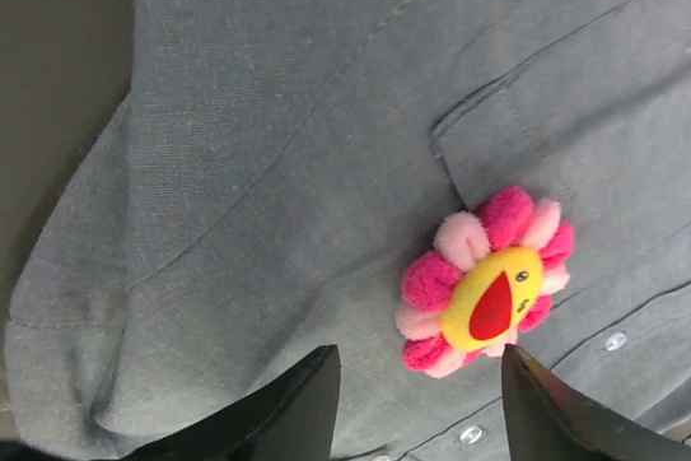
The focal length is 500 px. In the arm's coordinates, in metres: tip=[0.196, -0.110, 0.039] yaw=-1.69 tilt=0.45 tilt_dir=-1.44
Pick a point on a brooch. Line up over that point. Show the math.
Brooch: pixel (488, 299)
Going straight down, the gripper lands at: (401, 325)
Error right in the image ~ 0.026 m
Error up in the image ~ 0.007 m
Image right, in the arm's axes = (cos(yaw), sin(yaw)) = (cos(-1.69), sin(-1.69)) = (-0.119, -0.993)
Image up, in the arm's axes = (-sin(yaw), cos(yaw)) = (0.993, -0.119)
Move = error right * image right + error up * image up = 0.026 * (-0.119, -0.993) + 0.007 * (0.993, -0.119) = (0.004, -0.027) m
Goal = tip + move = (0.196, -0.110) + (0.004, -0.027) = (0.200, -0.137) m
Distance to move = sqrt(0.004**2 + (-0.027)**2) = 0.027 m
Lined up before moving (within 0.02 m)? 0.027 >= 0.02, so no
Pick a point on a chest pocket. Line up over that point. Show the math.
Chest pocket: pixel (611, 148)
Going straight down, the gripper lands at: (401, 325)
Error right in the image ~ 0.079 m
Error up in the image ~ 0.039 m
Image right, in the arm's axes = (cos(yaw), sin(yaw)) = (cos(-1.69), sin(-1.69)) = (-0.119, -0.993)
Image up, in the arm's axes = (-sin(yaw), cos(yaw)) = (0.993, -0.119)
Move = error right * image right + error up * image up = 0.079 * (-0.119, -0.993) + 0.039 * (0.993, -0.119) = (0.029, -0.083) m
Goal = tip + move = (0.196, -0.110) + (0.029, -0.083) = (0.225, -0.193) m
Distance to move = sqrt(0.029**2 + (-0.083)**2) = 0.088 m
Lined up before moving (within 0.02 m)? 0.088 >= 0.02, so no
